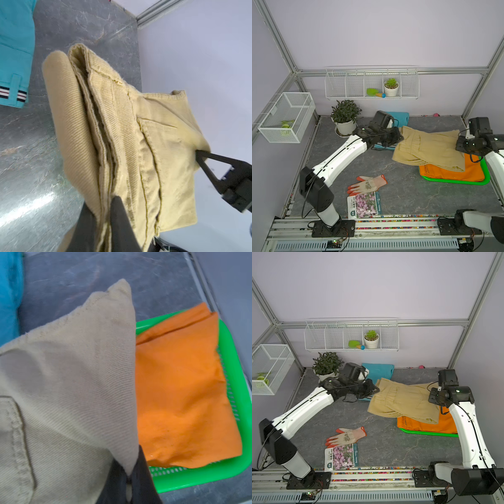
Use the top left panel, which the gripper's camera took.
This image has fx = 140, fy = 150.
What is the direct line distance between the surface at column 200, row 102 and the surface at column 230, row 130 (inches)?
roughly 5.0 inches
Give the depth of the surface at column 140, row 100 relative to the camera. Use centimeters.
roughly 26.3 centimeters
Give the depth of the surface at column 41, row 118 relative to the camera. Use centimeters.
roughly 29.1 centimeters
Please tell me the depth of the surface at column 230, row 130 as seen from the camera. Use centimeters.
roughly 55.9 centimeters
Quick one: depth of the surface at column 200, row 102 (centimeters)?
roughly 58.9 centimeters
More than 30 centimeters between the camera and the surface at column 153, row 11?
yes
